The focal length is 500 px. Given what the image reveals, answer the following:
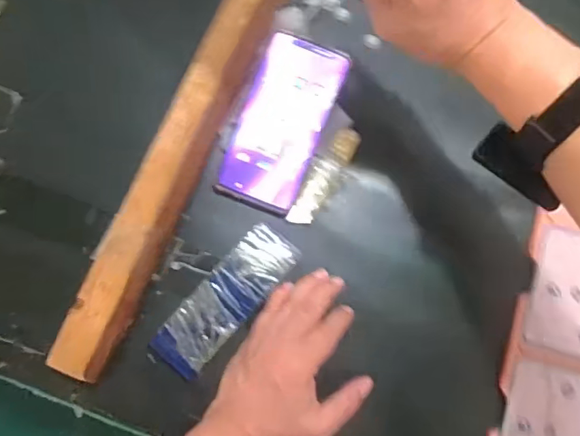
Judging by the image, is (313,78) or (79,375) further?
(313,78)

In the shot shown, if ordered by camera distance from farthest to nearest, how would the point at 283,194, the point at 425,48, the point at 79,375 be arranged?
the point at 283,194 → the point at 79,375 → the point at 425,48

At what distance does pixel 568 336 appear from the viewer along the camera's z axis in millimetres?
456

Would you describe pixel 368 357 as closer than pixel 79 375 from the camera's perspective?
No

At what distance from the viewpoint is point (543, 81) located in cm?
30.6

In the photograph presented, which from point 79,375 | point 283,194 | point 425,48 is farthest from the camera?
point 283,194

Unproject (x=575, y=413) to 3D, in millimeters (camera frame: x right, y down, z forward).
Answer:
(251, 171, 444)

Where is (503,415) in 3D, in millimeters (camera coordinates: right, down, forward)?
(187, 174, 443)

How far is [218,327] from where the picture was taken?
426 millimetres

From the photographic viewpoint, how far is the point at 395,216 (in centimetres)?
47.6

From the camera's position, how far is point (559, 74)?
0.994ft

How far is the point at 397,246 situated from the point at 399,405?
0.14 metres

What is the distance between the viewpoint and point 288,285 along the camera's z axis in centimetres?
44.9

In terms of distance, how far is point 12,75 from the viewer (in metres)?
0.46

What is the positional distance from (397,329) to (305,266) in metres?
0.10

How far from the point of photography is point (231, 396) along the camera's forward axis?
0.41m

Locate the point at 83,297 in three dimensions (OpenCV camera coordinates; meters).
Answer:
(-0.165, 0.063, 0.404)

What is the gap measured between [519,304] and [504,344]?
0.04 metres

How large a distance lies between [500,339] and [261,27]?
35.7 cm

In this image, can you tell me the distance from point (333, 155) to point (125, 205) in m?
0.19

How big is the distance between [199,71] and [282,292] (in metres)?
0.20

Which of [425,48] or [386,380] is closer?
[425,48]

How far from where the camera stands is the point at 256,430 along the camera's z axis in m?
0.39
